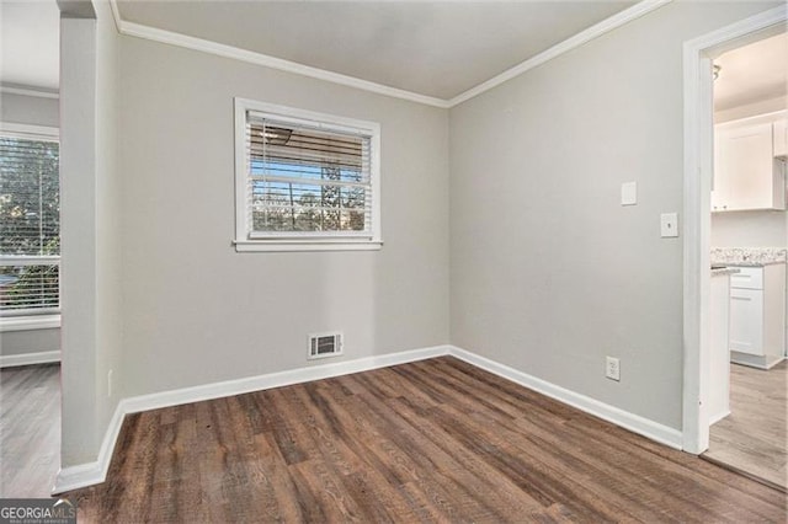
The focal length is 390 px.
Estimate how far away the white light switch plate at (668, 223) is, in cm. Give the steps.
Edges: (669, 212), (669, 238)
Physical size ≈ 13.6 cm
Size in the image = 238 - 212 = 26 px
Depth = focal length * physical size / size in the image = 390 * 13.6 / 26 = 204.0 cm
